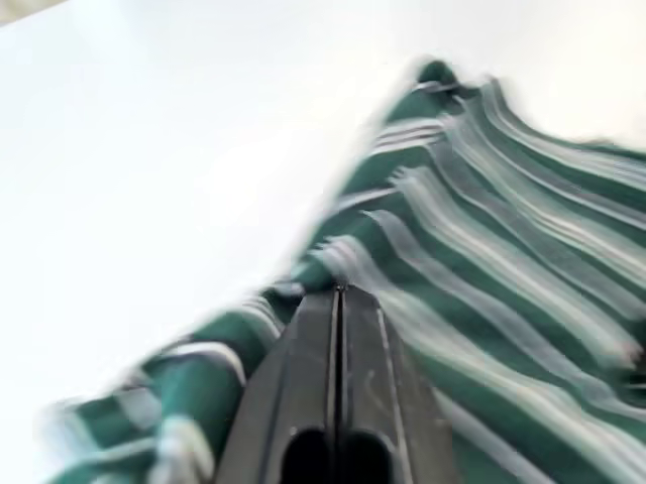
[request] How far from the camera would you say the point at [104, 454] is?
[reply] 8 cm, roughly.
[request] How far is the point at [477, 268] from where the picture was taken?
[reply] Roughly 12 cm.
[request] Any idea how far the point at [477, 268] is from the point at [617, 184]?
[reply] Roughly 9 cm.
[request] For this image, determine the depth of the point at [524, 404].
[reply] It's about 10 cm away.
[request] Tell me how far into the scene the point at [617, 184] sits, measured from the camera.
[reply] It's 14 cm away.
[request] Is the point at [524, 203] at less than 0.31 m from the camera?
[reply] Yes
